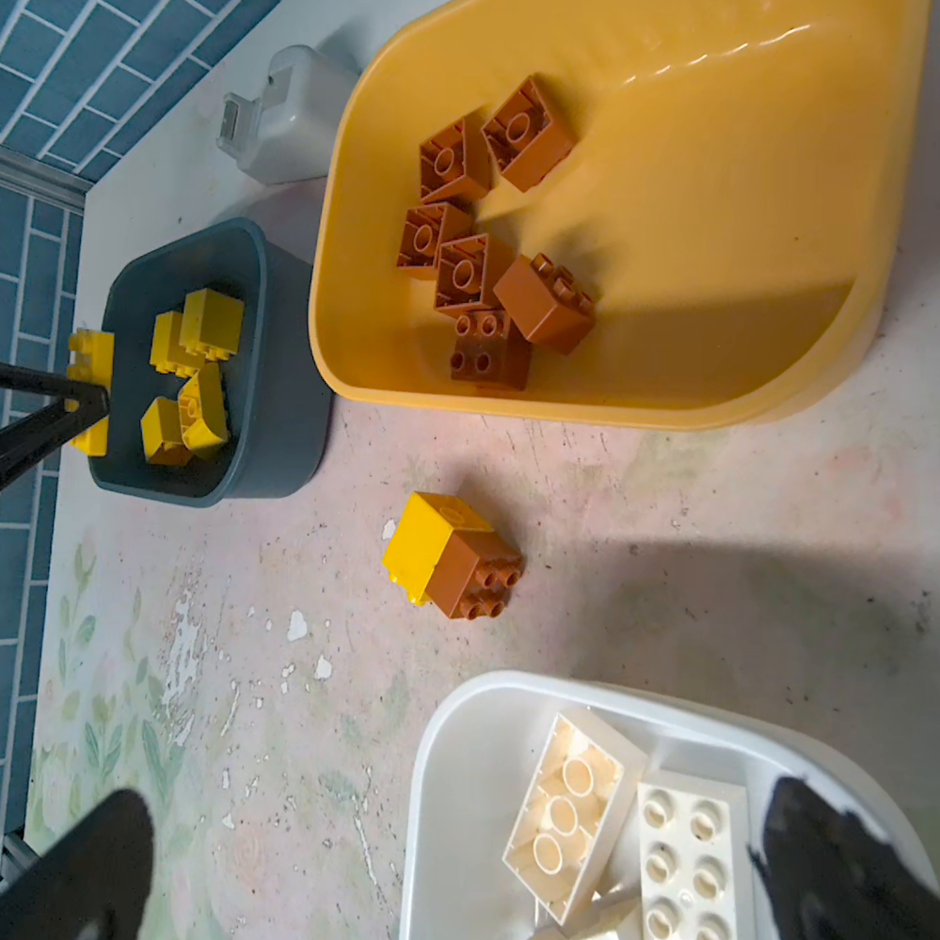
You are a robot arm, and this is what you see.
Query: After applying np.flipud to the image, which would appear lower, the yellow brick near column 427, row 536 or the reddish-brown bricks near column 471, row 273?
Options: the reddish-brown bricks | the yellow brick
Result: the reddish-brown bricks
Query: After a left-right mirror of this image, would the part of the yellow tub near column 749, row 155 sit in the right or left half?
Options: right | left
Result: left
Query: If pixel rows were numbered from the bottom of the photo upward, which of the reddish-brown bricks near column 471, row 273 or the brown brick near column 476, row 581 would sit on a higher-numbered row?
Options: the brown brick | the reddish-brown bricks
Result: the reddish-brown bricks
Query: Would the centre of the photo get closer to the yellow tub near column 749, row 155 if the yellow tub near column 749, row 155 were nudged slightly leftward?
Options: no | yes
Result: yes
